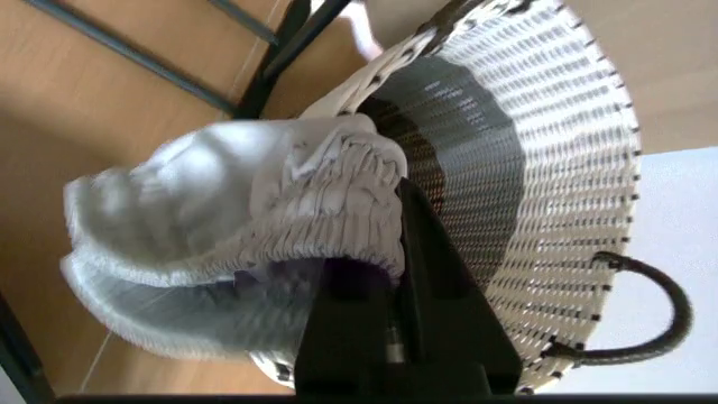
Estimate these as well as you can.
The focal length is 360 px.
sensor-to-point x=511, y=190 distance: 58.2 cm
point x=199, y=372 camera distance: 58.9 cm
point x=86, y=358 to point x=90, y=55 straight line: 43.5 cm
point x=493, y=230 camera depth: 57.4 cm
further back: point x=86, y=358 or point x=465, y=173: point x=465, y=173
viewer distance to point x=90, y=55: 51.2 cm
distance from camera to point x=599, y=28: 50.3 cm
